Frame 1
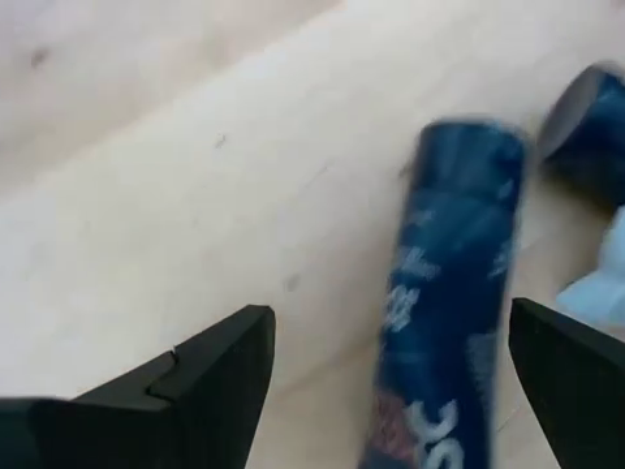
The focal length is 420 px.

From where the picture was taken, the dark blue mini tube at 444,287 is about 10.7 cm away.
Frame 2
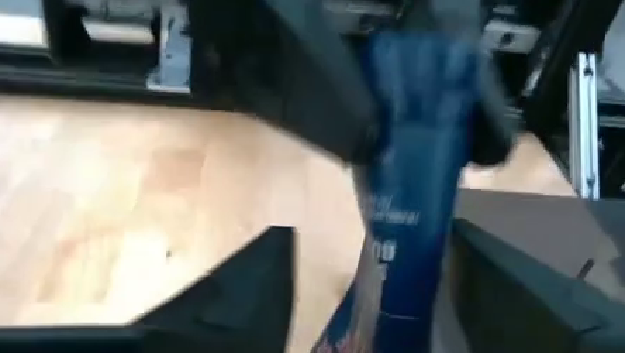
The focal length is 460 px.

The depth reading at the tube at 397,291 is 8.9 cm.
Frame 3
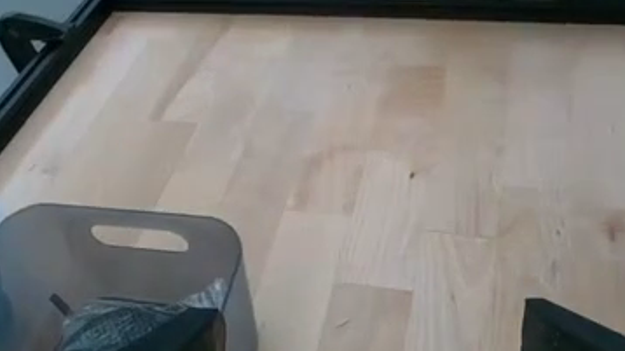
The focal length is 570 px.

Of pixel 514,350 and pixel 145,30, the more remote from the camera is pixel 145,30.
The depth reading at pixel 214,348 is 9.3 cm.
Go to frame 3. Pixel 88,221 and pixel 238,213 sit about 11.5 cm from each other.
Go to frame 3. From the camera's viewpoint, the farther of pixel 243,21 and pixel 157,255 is pixel 243,21.
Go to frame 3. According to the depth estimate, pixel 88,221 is 30.8 cm from the camera.
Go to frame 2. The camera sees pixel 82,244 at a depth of 34.8 cm.
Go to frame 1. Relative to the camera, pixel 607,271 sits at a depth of 11.3 cm.
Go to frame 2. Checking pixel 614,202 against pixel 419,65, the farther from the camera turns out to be pixel 614,202.
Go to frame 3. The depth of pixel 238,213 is 39.9 cm.
